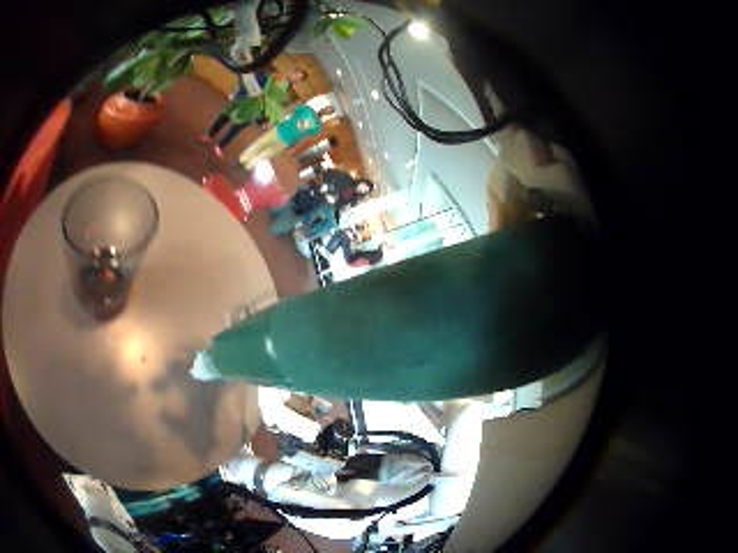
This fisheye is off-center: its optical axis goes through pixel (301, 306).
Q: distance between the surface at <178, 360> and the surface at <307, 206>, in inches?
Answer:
106.6
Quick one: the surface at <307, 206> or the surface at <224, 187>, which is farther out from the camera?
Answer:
surface at <307, 206>
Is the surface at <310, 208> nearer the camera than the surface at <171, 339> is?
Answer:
no
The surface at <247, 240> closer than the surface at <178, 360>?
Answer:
no
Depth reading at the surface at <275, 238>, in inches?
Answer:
101.5
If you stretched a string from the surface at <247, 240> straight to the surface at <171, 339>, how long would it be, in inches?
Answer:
19.7
